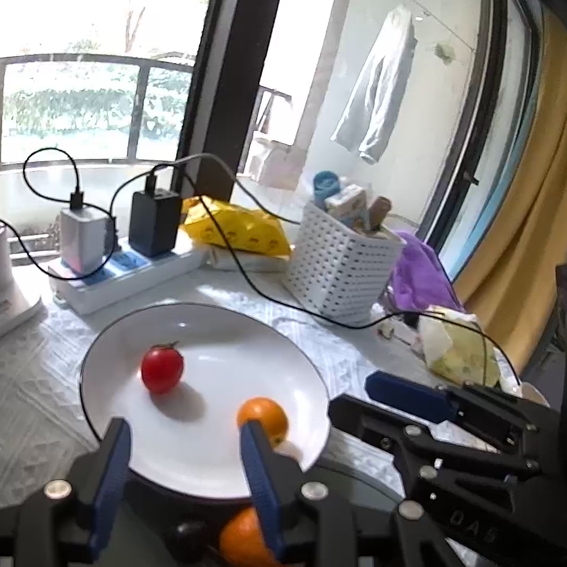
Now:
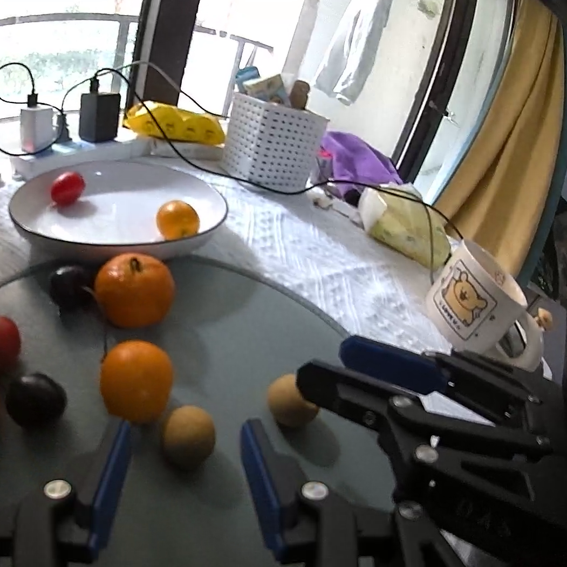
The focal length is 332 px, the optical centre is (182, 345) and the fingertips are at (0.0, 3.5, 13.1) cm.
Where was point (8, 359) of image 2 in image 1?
out of view
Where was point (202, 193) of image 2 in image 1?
[287, 358]
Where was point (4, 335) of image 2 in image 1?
out of view
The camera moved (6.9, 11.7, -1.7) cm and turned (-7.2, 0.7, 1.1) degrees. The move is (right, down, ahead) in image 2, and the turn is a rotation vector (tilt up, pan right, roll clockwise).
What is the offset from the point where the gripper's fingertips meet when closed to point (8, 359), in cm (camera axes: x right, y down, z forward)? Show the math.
In image 1: out of view, so can't triangulate
Estimated depth ≈ 14.6 cm
Right of the camera ≈ -8.4 cm
Down from the camera ≈ 0.7 cm
From the fingertips = (right, down, depth) − fingertips = (-8.4, 0.7, 14.6) − (0.0, 3.5, 13.1) = (-8.4, -2.8, 1.5) cm
If I closed now, would that point be between the fingertips? no
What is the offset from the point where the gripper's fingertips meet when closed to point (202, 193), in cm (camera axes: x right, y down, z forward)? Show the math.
In image 1: (287, 358)
Lens distortion: too large to triangulate
Estimated depth ≈ 28.2 cm
Right of the camera ≈ 1.8 cm
Down from the camera ≈ -14.0 cm
From the fingertips = (right, down, depth) − fingertips = (1.8, -14.0, 28.2) − (0.0, 3.5, 13.1) = (1.8, -17.5, 15.1) cm
If I closed now, would that point be between the fingertips? no
